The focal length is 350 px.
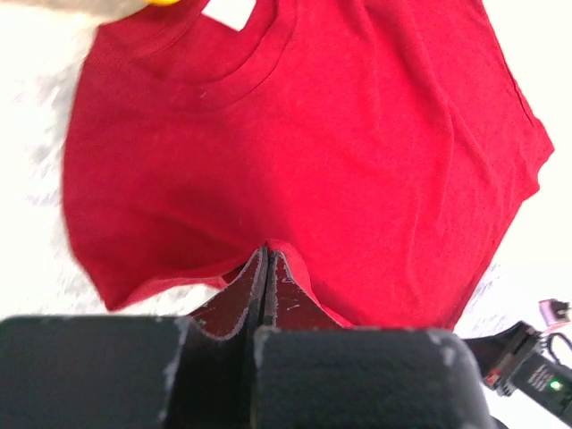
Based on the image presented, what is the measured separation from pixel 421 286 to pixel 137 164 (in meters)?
0.43

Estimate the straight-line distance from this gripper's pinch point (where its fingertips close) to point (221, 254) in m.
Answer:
0.16

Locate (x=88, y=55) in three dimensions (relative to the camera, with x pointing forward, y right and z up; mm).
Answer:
(212, -120, 98)

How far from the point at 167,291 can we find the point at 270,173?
133 mm

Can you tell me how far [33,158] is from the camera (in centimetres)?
21.4

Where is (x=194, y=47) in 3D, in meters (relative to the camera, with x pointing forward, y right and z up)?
(0.241, -0.063, 0.117)

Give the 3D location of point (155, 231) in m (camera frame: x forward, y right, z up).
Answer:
(0.271, -0.100, -0.011)

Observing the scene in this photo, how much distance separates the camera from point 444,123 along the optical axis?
404 millimetres

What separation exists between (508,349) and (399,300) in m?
0.16

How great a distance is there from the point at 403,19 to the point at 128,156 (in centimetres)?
27.0

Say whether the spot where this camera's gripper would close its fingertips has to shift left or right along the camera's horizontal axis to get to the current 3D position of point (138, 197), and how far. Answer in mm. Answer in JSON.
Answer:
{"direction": "left", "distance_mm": 101}

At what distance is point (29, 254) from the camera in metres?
0.23

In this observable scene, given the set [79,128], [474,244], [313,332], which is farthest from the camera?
[474,244]

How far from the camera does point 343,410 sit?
2.9 centimetres

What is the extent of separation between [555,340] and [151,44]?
0.60 meters

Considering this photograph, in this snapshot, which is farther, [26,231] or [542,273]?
[542,273]

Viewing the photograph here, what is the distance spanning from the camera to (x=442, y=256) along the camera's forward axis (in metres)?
0.52

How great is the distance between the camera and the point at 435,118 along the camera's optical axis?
39.7 cm

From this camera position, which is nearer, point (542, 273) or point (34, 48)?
point (34, 48)

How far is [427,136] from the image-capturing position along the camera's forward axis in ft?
1.34

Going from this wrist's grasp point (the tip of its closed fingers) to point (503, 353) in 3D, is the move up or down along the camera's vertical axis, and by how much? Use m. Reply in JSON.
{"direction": "down", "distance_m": 0.169}

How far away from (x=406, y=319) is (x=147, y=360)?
0.54 meters

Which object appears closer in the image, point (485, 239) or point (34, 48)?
point (34, 48)

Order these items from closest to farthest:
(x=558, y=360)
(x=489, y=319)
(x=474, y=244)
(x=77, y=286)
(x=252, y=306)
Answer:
(x=252, y=306)
(x=77, y=286)
(x=558, y=360)
(x=474, y=244)
(x=489, y=319)

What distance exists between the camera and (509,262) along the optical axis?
66.8cm

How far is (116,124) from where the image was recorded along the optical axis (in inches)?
9.14

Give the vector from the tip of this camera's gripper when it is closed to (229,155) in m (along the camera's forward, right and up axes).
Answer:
(0.133, -0.039, 0.068)
